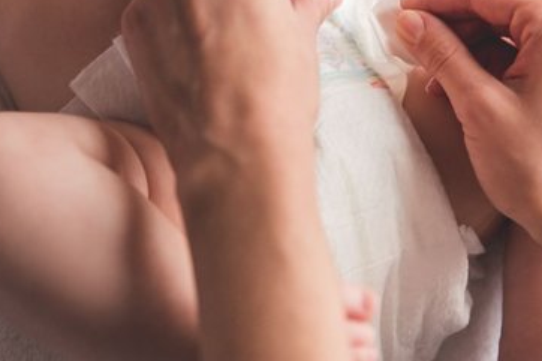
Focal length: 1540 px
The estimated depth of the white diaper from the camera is 0.718 m.
